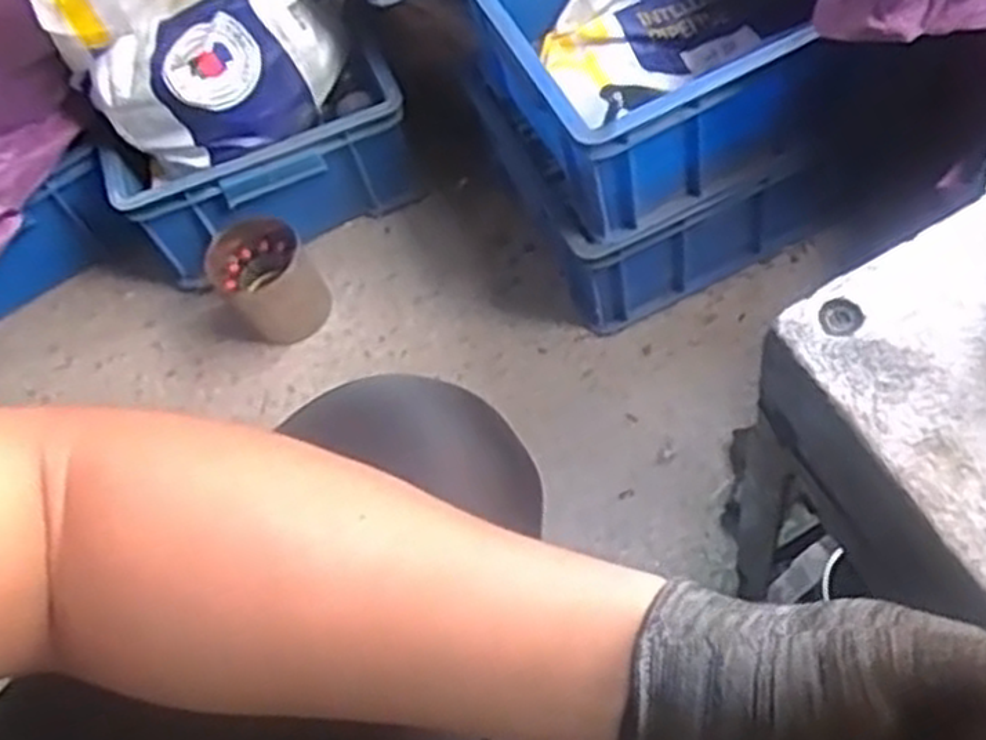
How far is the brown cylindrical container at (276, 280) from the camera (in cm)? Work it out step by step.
Opposite edges: (231, 225), (307, 337)
True size ≈ 14.1 cm
Apparent size = √((307 − 231)² + (337 − 225)²) = 135 px
Focal length ≈ 990 px
Distance = focal length × true size ÷ apparent size = 990 × 14.1 ÷ 135 = 103.4 cm
